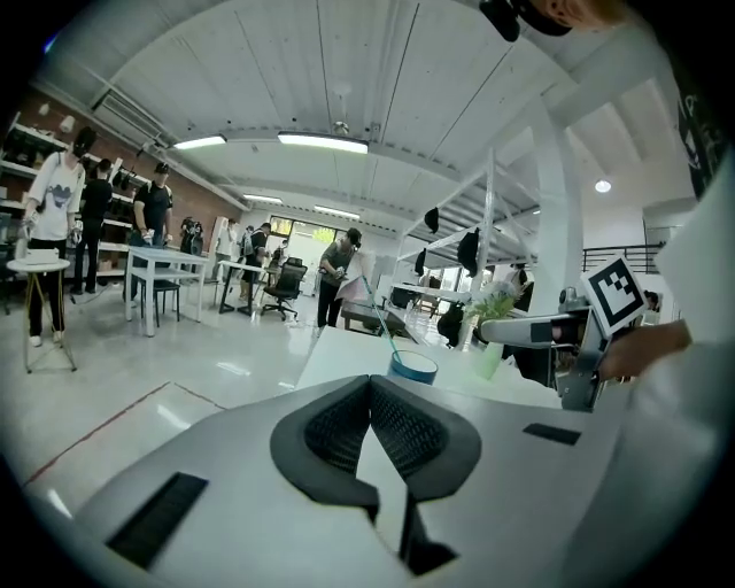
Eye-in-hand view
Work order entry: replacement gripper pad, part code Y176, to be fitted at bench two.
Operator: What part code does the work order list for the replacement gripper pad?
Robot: Y176
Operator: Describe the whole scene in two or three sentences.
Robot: A wide-angle view shows a large, bright indoor workspace with a white ceiling, long lights and a glossy pale floor. Several people stand at tables around the room, with shelves along a brick wall on the left and a white metal rack on the right. In the foreground, a gripper with dark textured fingers faces a white table holding a few items.
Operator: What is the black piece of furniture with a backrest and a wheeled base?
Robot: An office chair
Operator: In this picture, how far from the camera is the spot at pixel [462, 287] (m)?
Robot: I'd estimate 4.36 m.
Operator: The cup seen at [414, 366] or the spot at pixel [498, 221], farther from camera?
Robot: Probably the spot at pixel [498, 221].
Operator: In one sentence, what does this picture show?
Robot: It shows a fisheye view from a gripper in a busy workshop-like room where several people are standing at tables.
